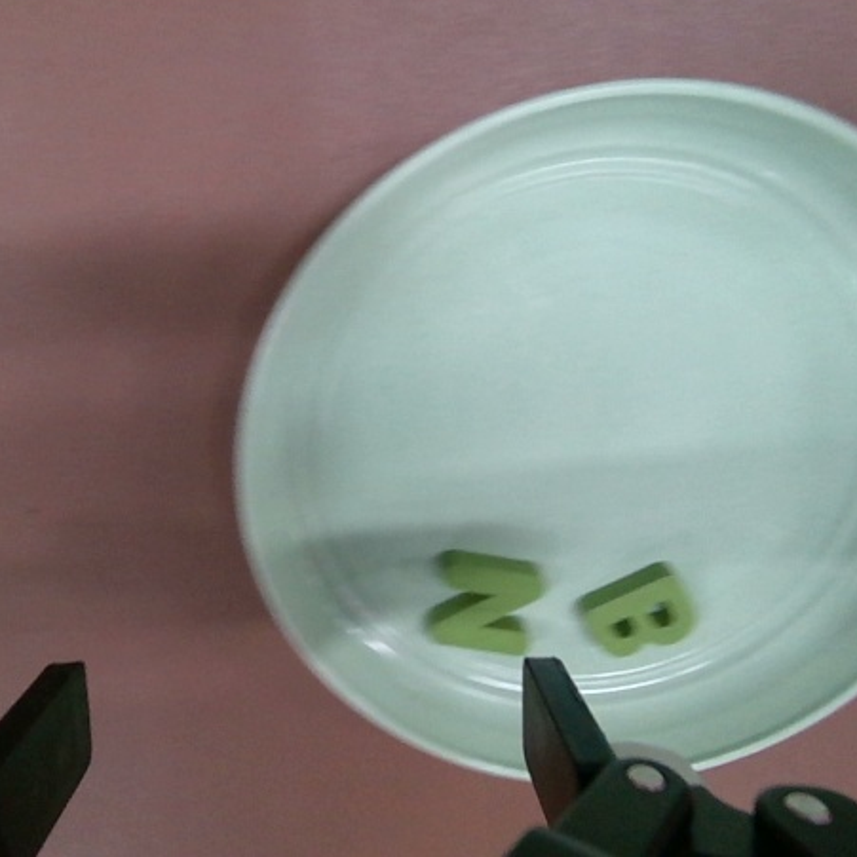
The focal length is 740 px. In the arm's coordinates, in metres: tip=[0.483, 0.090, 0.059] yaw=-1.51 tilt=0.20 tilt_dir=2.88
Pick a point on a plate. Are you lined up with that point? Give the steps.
Plate: at (601, 392)
Going straight down, the gripper lands at: (327, 551)
Offset right in the picture ~ 0.077 m
Offset up in the picture ~ 0.046 m
Picture right, in the arm's axes = (cos(yaw), sin(yaw)) = (cos(-1.51), sin(-1.51)) = (0.061, -0.998)
Picture up, in the arm's axes = (-sin(yaw), cos(yaw)) = (0.998, 0.061)
Move = offset right * picture right + offset up * picture up = 0.077 * (0.061, -0.998) + 0.046 * (0.998, 0.061) = (0.051, -0.074) m
Goal = tip + move = (0.483, 0.090) + (0.051, -0.074) = (0.534, 0.016) m
Distance to move = sqrt(0.051**2 + (-0.074)**2) = 0.090 m
Lined up (within 0.02 m)? 0.090 >= 0.02, so no
